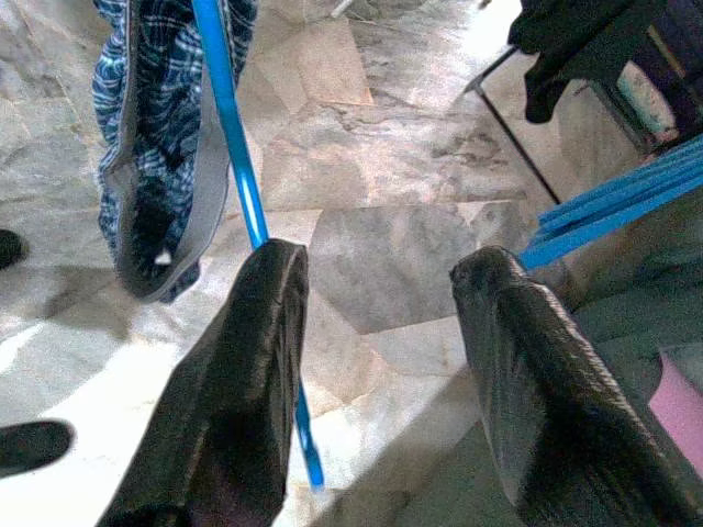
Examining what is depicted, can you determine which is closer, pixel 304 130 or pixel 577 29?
pixel 577 29

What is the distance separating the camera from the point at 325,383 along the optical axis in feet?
2.876

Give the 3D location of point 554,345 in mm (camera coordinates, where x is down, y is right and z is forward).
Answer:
(12, 28, 62)

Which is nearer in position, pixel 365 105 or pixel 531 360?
pixel 531 360

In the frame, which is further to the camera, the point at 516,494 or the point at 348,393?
the point at 348,393

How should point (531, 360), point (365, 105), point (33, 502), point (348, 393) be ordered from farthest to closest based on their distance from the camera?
point (365, 105)
point (348, 393)
point (33, 502)
point (531, 360)

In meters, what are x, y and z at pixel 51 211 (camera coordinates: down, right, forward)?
(-0.081, -0.512, 0.762)

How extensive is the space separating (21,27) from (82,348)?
2.096ft

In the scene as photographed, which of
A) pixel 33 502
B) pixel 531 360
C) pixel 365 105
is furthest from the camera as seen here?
pixel 365 105

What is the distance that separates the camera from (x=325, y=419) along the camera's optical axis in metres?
0.855

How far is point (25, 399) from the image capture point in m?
0.659

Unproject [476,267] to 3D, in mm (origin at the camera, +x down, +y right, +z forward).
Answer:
(2, 25, 90)

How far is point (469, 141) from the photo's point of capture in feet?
4.253

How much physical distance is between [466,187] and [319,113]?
17.47 inches

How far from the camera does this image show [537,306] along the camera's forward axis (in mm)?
69

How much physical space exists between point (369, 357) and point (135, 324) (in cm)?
45.1

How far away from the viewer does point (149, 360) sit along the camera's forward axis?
2.450 feet

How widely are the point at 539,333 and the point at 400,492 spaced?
921mm

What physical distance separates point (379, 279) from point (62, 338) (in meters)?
0.605

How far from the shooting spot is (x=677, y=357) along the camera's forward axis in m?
0.690

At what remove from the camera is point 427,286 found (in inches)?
41.38

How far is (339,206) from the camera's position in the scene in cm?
102.4

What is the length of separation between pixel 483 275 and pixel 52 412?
783 mm
